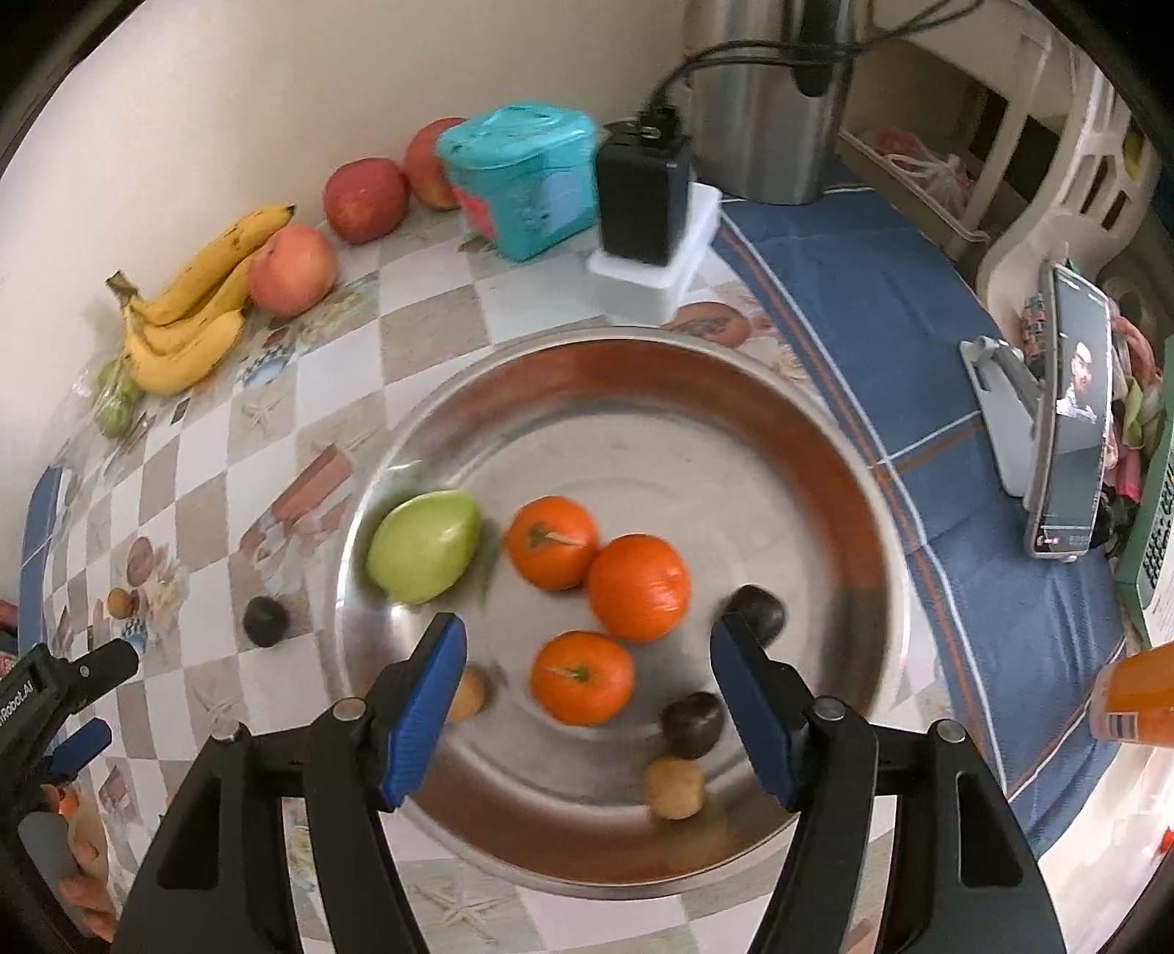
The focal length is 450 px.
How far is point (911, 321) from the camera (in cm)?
22.2
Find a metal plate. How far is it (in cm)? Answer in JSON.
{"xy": [674, 439], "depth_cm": 20.6}
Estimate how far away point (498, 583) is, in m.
0.19
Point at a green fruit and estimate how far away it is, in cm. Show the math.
Location: (422, 548)
Edges: (393, 510), (460, 577)
Apparent size = √((460 − 393)² + (577 − 510)²) = 95 px
Real size ≈ 3.9 cm
Depth = focal length × real size / apparent size = 450 × 3.9 / 95 = 18.5 cm
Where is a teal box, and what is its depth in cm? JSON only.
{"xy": [519, 164], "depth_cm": 18.9}
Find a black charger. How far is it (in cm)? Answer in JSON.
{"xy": [642, 164], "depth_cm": 15.2}
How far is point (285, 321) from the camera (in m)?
0.28
